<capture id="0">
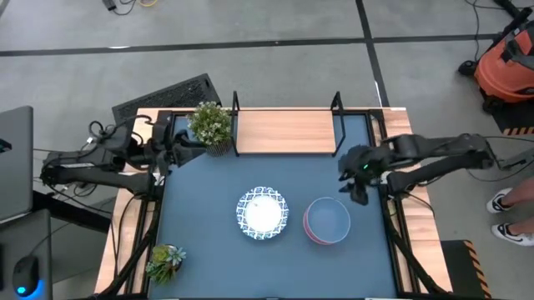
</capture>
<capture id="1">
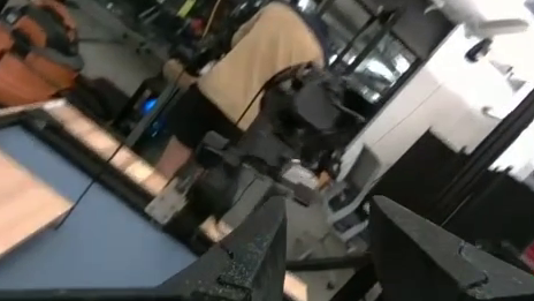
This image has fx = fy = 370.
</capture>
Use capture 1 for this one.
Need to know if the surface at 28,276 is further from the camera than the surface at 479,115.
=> No.
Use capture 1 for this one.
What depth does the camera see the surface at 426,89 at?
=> Roughly 4.91 meters.
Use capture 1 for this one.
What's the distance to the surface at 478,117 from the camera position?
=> Roughly 4.90 meters.
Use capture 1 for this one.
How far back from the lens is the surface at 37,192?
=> Roughly 0.57 meters.
